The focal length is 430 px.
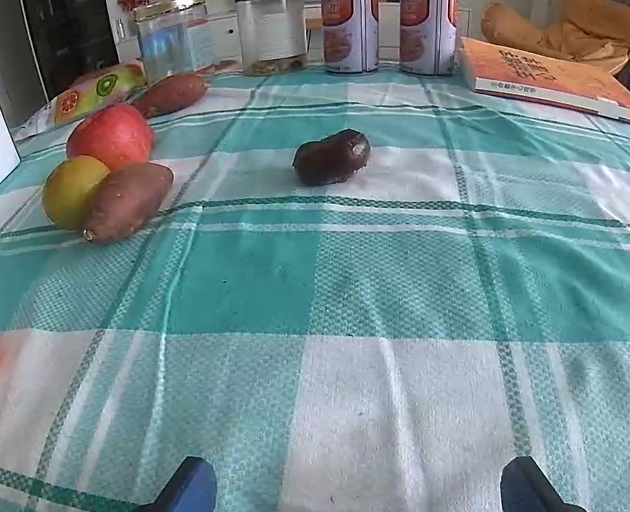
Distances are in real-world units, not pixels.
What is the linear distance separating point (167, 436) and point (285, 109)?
310 millimetres

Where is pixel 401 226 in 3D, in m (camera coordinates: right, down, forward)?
(0.044, -0.016, 0.217)

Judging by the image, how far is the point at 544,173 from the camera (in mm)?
255

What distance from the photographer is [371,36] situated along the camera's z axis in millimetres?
437

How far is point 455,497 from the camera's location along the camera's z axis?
0.107 meters

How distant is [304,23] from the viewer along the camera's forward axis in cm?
47.3

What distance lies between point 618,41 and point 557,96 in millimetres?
1870

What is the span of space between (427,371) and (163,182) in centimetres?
19.2

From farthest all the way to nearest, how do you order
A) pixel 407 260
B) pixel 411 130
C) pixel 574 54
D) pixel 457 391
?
pixel 574 54, pixel 411 130, pixel 407 260, pixel 457 391

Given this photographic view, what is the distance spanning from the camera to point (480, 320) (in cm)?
16.3

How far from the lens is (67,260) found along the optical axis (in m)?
0.229

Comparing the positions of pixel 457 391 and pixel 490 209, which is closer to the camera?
pixel 457 391

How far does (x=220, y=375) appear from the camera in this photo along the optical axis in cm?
15.3

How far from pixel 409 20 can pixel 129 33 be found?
3007 mm

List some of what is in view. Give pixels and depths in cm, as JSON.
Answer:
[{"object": "checked tablecloth", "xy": [419, 302], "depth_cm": 17.4}, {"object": "dark fruit", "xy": [333, 156], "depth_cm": 23.7}, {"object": "red apple", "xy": [110, 135], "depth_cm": 26.9}, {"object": "fruit-print pouch", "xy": [95, 92], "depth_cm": 48.0}, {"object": "yellow-green pear", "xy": [72, 190], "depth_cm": 23.1}, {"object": "orange book", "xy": [546, 78], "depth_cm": 38.4}]

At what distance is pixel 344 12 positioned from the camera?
413 mm

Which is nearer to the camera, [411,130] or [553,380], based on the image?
[553,380]

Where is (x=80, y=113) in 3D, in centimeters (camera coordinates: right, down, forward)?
(-30.8, -20.3, 48.0)
